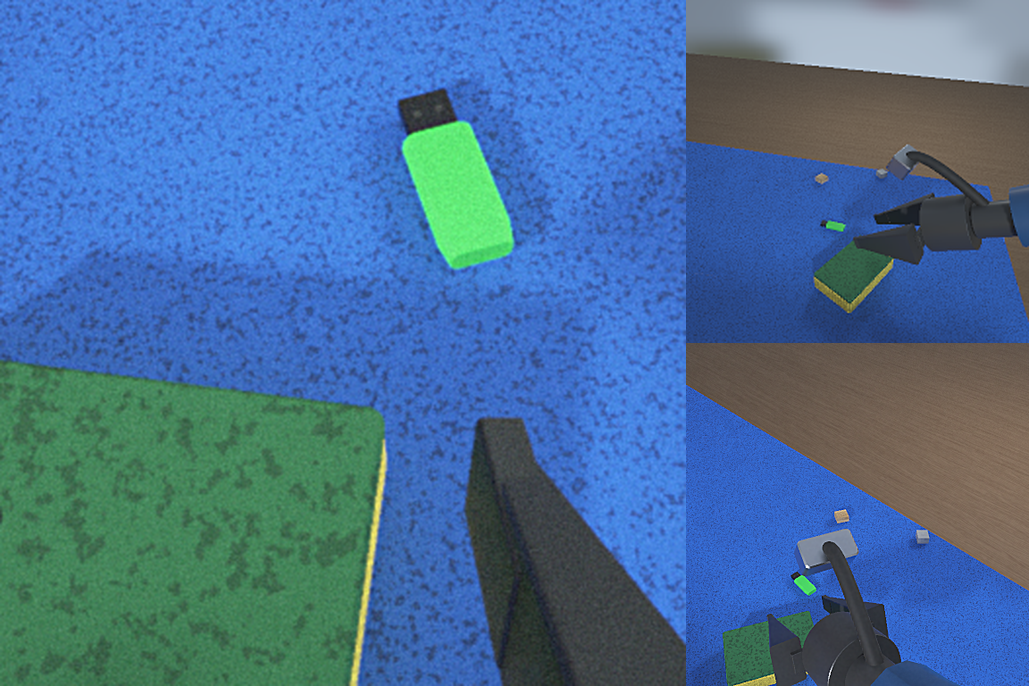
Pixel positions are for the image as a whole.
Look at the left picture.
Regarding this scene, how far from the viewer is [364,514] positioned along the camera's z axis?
15.1 cm

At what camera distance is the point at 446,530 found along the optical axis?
17.8 centimetres

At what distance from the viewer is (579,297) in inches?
7.80

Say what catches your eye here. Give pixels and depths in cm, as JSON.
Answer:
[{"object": "sponge", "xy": [99, 521], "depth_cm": 15.3}, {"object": "plug", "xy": [454, 182], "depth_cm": 20.3}]

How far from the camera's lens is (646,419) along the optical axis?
7.32 inches

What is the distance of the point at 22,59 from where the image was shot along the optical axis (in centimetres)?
23.6

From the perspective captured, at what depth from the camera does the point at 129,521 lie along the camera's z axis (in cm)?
15.3

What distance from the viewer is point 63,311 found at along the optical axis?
20.3 cm
